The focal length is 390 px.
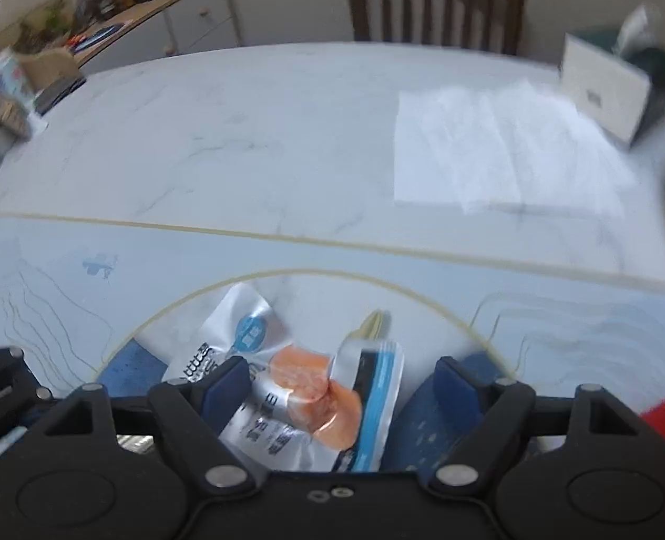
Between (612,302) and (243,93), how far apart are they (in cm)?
36.4

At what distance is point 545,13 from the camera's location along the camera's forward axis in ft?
2.442

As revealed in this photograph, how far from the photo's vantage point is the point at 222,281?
8.77 inches

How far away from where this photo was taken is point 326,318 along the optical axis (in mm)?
201

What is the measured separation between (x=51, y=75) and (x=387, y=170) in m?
0.686

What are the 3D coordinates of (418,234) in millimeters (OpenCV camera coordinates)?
(51, -21, 227)

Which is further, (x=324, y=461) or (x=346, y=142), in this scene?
(x=346, y=142)

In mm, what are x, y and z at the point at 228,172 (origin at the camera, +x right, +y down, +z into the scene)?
(-79, -74, 284)

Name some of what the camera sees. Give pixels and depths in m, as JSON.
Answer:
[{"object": "white sachet", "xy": [299, 402], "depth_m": 0.137}]

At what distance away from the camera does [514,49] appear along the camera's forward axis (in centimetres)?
76.3

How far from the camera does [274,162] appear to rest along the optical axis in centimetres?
28.3

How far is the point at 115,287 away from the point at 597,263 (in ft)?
1.003

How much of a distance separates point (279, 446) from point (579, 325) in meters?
0.162

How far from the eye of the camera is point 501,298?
0.640 feet

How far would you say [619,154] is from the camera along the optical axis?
252 mm

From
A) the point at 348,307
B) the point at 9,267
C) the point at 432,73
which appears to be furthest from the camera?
the point at 432,73

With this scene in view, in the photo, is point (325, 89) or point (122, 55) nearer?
point (325, 89)

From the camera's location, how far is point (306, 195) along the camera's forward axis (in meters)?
0.257
